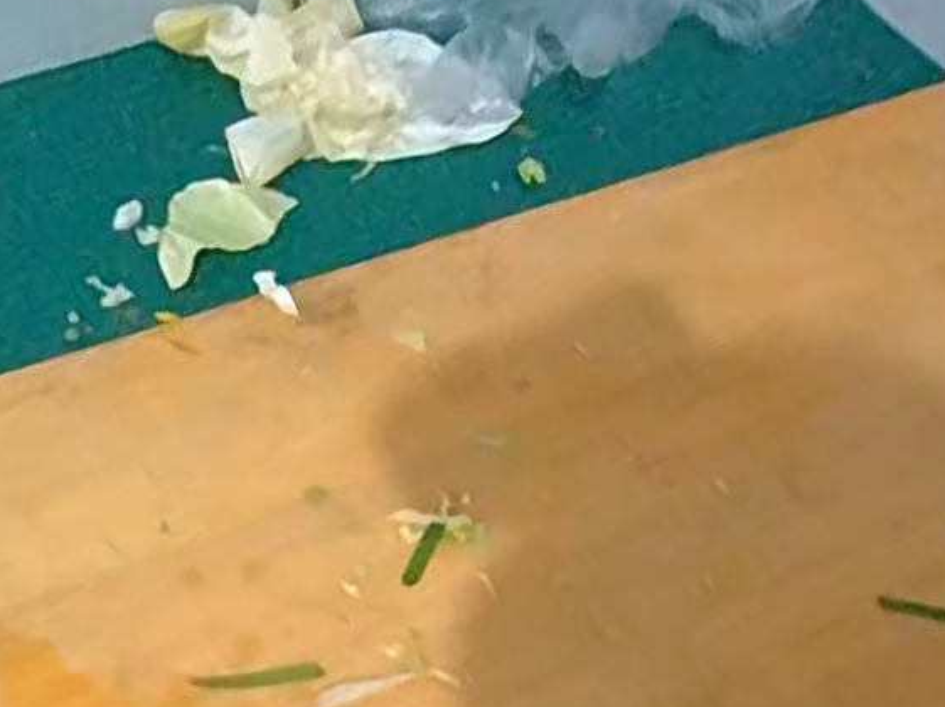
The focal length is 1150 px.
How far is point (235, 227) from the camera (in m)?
0.473
